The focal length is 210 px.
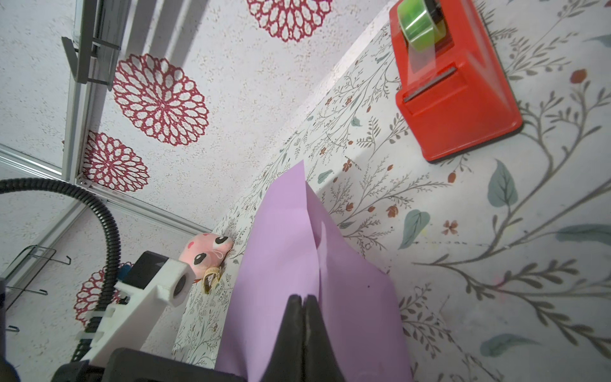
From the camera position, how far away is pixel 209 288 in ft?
1.638

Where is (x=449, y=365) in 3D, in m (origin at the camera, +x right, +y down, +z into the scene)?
(0.082, 0.095, 0.120)

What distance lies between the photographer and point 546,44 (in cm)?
15.2

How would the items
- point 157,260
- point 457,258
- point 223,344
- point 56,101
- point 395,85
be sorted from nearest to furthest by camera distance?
point 457,258 < point 223,344 < point 157,260 < point 395,85 < point 56,101

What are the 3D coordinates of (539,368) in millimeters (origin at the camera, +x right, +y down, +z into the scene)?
(106, 77, 96)

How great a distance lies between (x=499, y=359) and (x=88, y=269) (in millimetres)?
830

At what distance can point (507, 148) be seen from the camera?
0.143 metres

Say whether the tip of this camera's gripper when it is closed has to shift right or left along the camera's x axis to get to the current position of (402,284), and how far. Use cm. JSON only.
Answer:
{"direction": "right", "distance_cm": 7.4}

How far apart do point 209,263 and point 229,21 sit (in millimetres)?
466

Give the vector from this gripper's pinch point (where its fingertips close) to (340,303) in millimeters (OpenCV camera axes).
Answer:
(21, 10, 22)

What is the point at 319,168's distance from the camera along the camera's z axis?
0.336m

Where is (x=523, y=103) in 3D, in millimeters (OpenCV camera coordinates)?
(152, -53, 147)

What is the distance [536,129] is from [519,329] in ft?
0.369

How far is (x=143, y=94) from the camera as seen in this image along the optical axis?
1.627ft

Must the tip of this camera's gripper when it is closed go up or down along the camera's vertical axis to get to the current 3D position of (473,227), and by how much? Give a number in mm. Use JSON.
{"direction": "up", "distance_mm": 25}

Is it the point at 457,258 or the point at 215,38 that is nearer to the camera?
the point at 457,258

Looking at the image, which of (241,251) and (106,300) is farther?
(241,251)

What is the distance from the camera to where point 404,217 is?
0.182m

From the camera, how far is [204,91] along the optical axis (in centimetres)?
49.6

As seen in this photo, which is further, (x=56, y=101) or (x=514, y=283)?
(x=56, y=101)

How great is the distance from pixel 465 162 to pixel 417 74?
0.240 feet

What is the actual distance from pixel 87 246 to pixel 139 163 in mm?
251

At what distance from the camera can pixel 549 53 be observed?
14.8 centimetres

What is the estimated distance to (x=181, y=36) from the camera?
1.403ft

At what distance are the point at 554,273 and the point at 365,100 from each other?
0.870ft

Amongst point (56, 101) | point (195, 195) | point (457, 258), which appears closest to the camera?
point (457, 258)

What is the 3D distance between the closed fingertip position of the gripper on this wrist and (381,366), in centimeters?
6.5
